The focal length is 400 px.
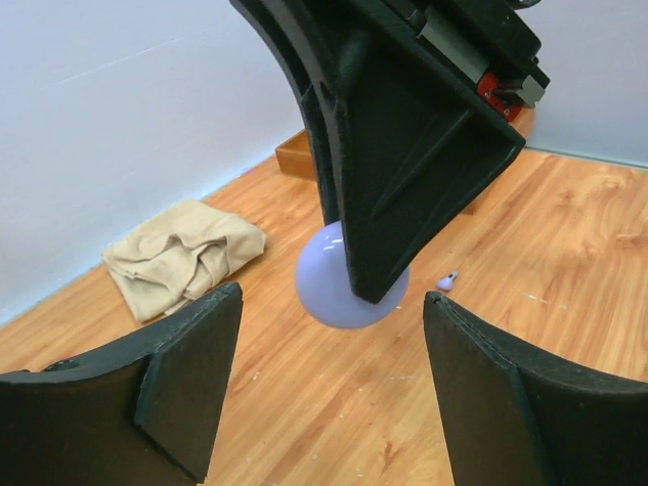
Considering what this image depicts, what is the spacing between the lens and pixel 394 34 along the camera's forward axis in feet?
0.353

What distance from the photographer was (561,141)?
26.28 inches

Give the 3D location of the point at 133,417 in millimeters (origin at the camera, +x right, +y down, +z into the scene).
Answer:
(-35, 32, 74)

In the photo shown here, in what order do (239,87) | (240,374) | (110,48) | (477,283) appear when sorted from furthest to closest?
(239,87), (110,48), (477,283), (240,374)

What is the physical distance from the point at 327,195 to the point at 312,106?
0.117ft

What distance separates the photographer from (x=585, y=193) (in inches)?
20.10

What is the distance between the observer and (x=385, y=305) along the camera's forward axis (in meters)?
0.166

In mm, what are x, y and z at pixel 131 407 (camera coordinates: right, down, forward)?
(-35, 30, 73)

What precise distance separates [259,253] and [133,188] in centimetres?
27.1

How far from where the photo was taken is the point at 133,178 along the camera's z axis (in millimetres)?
633

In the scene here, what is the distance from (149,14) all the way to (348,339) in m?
0.537

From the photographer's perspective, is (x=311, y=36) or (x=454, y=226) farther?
(x=454, y=226)

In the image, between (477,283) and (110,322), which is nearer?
(477,283)

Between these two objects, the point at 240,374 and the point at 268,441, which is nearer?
the point at 268,441

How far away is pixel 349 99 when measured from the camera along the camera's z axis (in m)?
0.123

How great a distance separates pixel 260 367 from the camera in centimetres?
40.0

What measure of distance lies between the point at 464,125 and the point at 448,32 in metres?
0.030

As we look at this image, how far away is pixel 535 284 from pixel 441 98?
0.353 m

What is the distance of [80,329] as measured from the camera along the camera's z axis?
49.8 cm

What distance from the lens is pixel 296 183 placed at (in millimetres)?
680

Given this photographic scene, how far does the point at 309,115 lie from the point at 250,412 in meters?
0.300

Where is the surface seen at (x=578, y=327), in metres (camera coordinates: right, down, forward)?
(0.237, 0.079, 0.363)

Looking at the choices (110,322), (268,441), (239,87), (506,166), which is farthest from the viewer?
(239,87)
